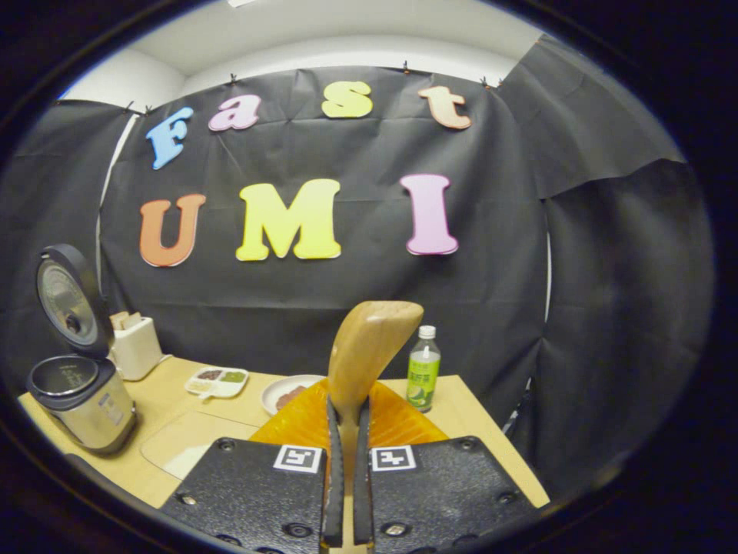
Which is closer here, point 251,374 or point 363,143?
point 251,374

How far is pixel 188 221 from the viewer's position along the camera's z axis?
0.71m

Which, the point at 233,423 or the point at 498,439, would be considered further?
the point at 233,423

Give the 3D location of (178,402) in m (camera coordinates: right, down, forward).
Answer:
(-0.436, 0.336, 0.376)

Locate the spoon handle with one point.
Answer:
(367, 351)

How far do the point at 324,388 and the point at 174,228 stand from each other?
94.1 cm

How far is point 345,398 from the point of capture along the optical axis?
0.10 metres

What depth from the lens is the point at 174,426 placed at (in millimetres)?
286

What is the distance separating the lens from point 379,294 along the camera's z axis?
0.79 meters

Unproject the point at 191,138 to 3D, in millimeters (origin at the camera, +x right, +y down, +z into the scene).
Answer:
(-715, -673, 675)

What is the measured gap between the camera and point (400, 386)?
573mm

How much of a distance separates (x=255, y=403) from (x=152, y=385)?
323 mm

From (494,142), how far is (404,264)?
0.70m

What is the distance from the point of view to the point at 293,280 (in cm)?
77.9

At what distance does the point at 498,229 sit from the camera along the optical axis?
0.78 meters

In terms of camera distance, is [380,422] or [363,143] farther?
[363,143]

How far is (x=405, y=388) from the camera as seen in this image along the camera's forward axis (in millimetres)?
562

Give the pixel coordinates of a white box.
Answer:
(135, 346)

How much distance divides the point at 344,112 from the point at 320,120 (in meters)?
0.10
